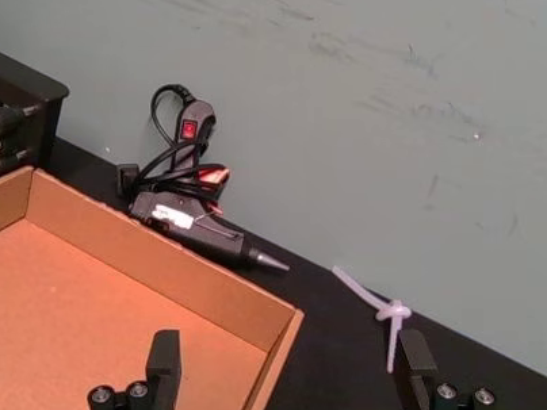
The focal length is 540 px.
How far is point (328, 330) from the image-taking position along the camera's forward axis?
0.377m

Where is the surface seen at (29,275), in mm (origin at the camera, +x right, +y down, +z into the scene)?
(-147, 42, 321)

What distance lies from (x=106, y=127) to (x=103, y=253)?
0.145 metres

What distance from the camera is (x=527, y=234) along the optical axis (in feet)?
1.235

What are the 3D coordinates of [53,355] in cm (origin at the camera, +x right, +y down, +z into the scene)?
(-11.6, 7.9, 28.1)

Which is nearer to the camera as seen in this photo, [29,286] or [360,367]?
[29,286]

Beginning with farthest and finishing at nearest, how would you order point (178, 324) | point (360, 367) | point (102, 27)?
point (102, 27) > point (360, 367) > point (178, 324)

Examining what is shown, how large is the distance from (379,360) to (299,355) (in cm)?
6.1

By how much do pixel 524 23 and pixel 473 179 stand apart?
107 millimetres

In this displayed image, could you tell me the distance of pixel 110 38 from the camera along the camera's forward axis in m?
0.419

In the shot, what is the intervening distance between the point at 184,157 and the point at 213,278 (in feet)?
0.343

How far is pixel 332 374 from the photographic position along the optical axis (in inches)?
13.49

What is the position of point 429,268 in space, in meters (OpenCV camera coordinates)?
(0.119, 0.048, 0.410)

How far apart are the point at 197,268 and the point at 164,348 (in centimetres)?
16.2

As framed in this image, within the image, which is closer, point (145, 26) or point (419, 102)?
point (419, 102)

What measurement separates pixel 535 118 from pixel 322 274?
193 mm

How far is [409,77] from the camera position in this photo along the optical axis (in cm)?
36.0

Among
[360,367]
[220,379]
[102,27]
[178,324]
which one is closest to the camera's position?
[220,379]

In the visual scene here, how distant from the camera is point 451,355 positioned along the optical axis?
401mm

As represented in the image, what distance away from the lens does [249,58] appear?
0.389m

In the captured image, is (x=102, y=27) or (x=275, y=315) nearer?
(x=275, y=315)

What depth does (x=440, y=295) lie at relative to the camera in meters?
0.417

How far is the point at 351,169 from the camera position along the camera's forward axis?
398 millimetres
